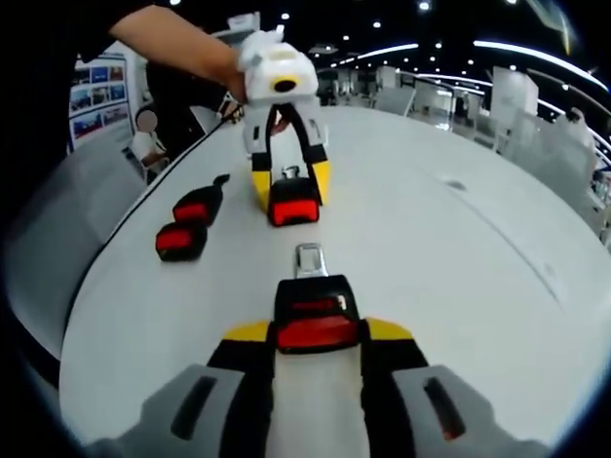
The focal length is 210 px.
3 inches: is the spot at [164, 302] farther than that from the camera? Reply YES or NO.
YES
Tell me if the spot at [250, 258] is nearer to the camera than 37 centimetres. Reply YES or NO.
YES
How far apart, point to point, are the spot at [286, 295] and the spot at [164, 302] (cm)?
about 11.9 centimetres
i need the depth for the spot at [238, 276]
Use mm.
about 162 millimetres
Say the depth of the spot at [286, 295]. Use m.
about 0.112 metres
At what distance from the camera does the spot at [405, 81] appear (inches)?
about 169.5 inches
